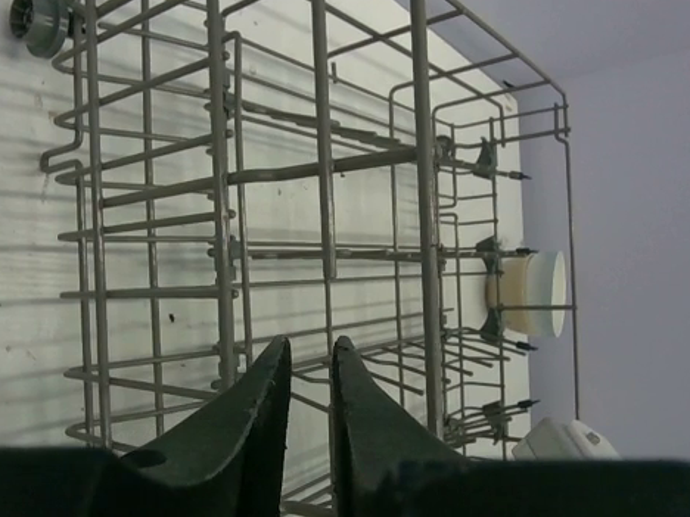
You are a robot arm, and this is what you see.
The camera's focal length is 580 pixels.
Question: How far back from the lens is the spot at (x=652, y=240)?
Answer: approximately 87.8 centimeters

Question: Need the camera-distance difference: the spot at (x=465, y=310) minus the spot at (x=130, y=429).
Answer: approximately 35.7 centimeters

Question: Now find how far the spot at (x=527, y=259) is from the spot at (x=130, y=429).
Answer: approximately 55.8 centimeters

